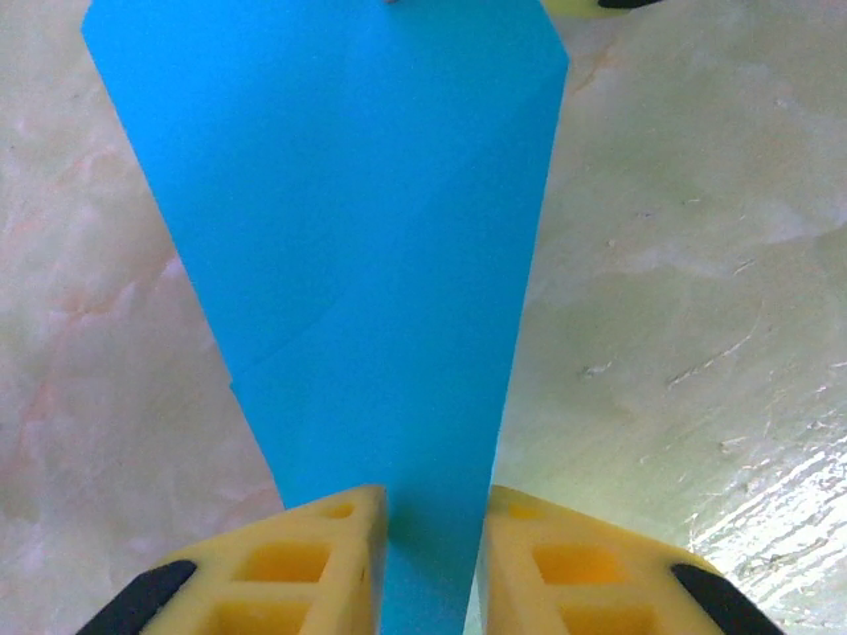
What vertical correction in the tool frame aligns the tool tip with the blue paper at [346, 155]?
(A) 0.046 m down
(B) 0.046 m up
-> B
Is the blue paper positioned to the left or right of the gripper in this frame?
(A) right
(B) left
-> B
Please estimate how far the blue paper lies ahead of the gripper tips along its pointing axis.
(A) 0.055 m
(B) 0.029 m
-> A
